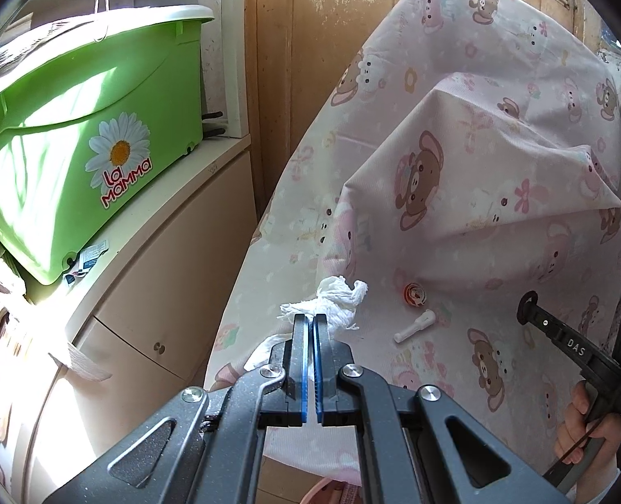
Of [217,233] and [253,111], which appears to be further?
[253,111]

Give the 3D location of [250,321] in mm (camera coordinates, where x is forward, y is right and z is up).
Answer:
(233, -58, -67)

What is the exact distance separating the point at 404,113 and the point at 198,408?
32.5 centimetres

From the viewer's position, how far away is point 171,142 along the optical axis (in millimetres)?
341

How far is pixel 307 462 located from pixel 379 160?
0.865 feet

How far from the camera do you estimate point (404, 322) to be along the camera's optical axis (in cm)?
23.7

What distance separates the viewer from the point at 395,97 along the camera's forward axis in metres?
0.245

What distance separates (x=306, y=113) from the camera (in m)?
0.552

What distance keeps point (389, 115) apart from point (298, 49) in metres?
0.371

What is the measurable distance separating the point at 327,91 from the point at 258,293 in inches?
19.35

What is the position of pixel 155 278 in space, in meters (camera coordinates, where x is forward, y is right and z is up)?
(0.336, -0.239, -0.040)

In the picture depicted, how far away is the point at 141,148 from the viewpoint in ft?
0.921

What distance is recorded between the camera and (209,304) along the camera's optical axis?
519 millimetres

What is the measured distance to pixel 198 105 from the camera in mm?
363

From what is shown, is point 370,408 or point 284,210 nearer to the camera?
point 370,408

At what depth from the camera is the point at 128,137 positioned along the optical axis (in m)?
0.247

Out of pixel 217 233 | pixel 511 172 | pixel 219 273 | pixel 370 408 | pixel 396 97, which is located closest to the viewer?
pixel 370 408

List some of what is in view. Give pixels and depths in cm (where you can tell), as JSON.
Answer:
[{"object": "short white plastic stick", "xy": [415, 325], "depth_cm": 22.7}, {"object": "crumpled white tissue", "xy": [332, 300], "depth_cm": 13.6}, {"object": "green tub", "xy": [83, 126]}, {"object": "pale cabinet", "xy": [177, 269], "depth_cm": 38.5}]
